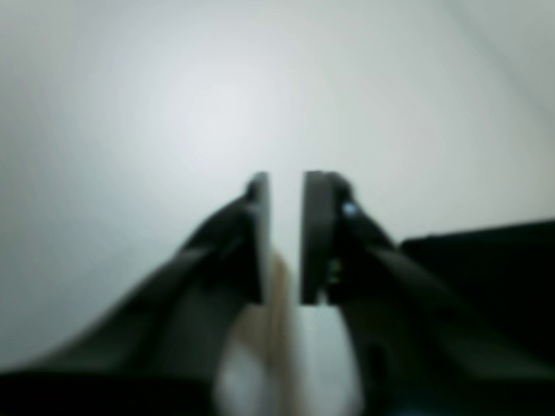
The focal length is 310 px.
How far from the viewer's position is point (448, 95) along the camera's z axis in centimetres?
19.7

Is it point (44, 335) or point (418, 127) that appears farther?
point (418, 127)

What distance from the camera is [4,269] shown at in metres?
0.132

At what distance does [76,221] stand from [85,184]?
0.055 ft

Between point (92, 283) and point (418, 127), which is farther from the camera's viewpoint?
point (418, 127)

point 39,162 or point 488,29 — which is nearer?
point 39,162

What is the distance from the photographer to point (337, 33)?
0.186 meters

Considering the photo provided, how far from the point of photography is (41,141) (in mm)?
143

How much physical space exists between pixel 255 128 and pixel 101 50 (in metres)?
0.082

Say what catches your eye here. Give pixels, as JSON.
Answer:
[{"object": "dark mass", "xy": [527, 271]}]

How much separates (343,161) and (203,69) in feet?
0.289

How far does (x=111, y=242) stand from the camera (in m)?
0.141

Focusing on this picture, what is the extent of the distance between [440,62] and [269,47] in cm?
11.4

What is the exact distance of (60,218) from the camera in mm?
139

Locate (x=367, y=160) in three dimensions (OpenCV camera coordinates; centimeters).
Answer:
(5.1, -2.7, 17.6)

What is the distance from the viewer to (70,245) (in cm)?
13.8

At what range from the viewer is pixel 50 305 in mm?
133

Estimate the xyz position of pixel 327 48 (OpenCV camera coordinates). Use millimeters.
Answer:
(29, -93, 183)
